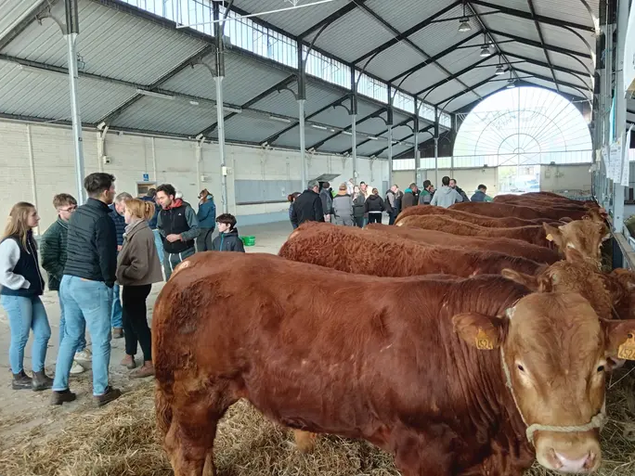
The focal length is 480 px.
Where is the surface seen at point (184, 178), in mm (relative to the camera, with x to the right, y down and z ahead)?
(-5577, -2490, 20317)

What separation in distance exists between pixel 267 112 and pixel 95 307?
1830 centimetres

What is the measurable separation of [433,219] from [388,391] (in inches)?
175

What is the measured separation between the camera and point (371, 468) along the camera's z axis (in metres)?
3.17

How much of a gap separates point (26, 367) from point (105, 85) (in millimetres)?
11526

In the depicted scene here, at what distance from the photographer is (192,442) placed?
277cm

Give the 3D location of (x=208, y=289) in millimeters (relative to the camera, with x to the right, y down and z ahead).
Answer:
(-603, 288, 2682)

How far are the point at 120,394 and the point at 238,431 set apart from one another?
133cm

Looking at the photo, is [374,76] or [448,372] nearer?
[448,372]

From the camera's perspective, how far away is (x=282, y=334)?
243 centimetres

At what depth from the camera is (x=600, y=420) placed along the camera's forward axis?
1660 millimetres

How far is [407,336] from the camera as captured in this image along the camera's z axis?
2.19 meters

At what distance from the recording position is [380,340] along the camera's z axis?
223 cm

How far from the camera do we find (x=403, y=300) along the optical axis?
2296 millimetres

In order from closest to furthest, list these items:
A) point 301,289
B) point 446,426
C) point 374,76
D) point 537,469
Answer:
point 446,426, point 301,289, point 537,469, point 374,76

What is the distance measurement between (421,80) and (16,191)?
21466 millimetres

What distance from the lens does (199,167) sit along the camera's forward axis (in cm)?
2106

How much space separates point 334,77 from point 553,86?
19.7 meters

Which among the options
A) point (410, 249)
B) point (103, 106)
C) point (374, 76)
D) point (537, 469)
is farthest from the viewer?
point (374, 76)

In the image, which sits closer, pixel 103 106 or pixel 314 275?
pixel 314 275

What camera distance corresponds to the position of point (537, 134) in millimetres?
35116

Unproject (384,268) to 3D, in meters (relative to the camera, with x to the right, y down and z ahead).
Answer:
(0.57, 0.26, 4.04)

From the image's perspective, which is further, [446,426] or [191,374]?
[191,374]
